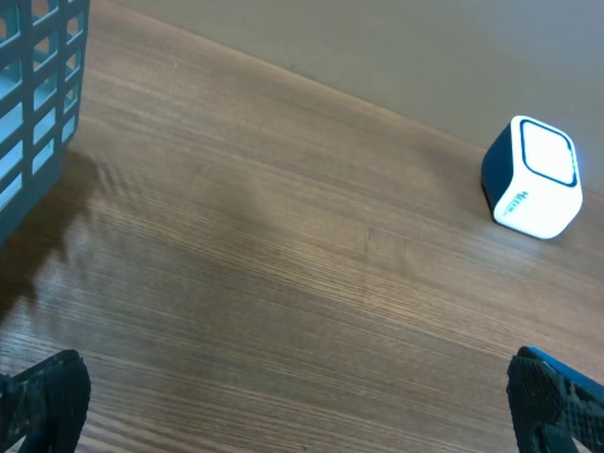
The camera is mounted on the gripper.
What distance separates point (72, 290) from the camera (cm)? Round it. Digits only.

24

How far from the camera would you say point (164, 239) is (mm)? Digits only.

295

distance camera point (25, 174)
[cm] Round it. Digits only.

23

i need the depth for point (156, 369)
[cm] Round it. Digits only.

23

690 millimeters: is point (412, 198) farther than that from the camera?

No.

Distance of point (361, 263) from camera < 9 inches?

No.

